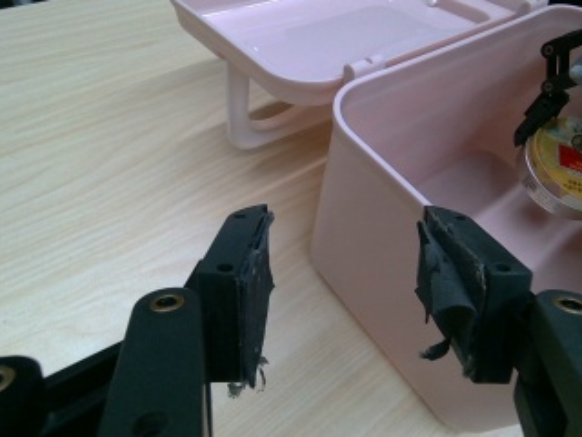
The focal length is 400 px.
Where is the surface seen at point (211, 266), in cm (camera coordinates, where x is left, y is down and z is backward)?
(1.5, 0.9, -7.8)

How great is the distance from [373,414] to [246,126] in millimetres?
201

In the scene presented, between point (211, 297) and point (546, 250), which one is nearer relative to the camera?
point (211, 297)

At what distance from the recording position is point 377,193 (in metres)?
0.162

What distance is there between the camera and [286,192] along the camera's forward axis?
30.0 centimetres

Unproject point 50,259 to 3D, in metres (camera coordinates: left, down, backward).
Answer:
(0.150, 0.026, -0.254)

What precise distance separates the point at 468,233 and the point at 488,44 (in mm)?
188

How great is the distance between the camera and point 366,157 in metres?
0.156

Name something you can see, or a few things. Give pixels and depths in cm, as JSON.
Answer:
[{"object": "tin", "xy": [581, 168], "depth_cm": 24.1}, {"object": "box", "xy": [382, 182], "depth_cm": 15.5}]

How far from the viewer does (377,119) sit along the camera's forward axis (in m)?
0.209

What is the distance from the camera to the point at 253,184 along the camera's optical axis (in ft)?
0.986

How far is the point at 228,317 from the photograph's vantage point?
0.077m

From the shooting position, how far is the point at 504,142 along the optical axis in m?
0.325

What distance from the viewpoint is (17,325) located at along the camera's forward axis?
230mm

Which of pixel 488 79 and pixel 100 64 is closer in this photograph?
pixel 488 79

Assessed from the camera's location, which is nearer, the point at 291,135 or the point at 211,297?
the point at 211,297

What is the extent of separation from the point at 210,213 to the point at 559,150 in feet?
0.782

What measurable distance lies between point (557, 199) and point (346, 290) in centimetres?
14.6
